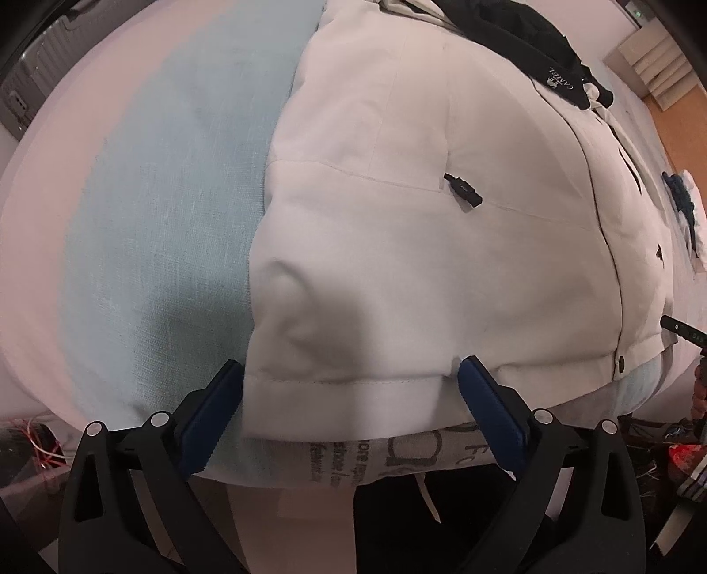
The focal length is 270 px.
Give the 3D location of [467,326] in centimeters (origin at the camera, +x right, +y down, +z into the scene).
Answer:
(5.5, 1.7, 11.9)

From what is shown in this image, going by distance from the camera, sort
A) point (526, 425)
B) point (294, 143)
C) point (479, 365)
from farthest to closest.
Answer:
point (294, 143)
point (479, 365)
point (526, 425)

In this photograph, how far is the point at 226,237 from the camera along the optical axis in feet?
0.419

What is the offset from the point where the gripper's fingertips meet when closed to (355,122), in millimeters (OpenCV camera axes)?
(3, -131, 4)

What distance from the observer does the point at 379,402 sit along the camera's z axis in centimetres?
10.6

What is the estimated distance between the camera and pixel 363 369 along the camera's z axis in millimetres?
108

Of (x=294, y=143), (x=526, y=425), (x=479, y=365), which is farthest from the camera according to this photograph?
(x=294, y=143)

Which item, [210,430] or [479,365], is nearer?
[210,430]

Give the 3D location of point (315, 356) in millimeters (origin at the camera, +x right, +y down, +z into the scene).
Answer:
(-14, 27, 106)

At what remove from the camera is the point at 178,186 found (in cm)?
12.9

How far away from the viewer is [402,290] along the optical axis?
115 mm

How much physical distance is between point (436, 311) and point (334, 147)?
0.096 metres

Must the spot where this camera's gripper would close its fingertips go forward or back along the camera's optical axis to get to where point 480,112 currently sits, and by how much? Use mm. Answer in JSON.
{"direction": "forward", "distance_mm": 31}

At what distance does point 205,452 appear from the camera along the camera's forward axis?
70mm

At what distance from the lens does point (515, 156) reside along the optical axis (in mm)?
152

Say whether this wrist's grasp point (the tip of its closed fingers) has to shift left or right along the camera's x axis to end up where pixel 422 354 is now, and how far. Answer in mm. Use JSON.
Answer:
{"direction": "right", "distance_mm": 32}

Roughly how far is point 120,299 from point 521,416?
192 mm

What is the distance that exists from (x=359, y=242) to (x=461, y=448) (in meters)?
0.112

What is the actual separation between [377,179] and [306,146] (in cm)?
4.1

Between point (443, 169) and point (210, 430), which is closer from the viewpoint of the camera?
point (210, 430)

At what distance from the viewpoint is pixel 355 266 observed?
11.2cm

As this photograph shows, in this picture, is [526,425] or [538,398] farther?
[538,398]

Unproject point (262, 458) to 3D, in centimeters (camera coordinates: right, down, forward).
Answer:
(-4.1, 7.8, 10.3)

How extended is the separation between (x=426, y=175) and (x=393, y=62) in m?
0.136

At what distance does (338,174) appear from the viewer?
12.1 centimetres

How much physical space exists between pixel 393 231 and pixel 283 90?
0.138 m

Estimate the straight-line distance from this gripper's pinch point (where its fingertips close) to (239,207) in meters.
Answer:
0.099
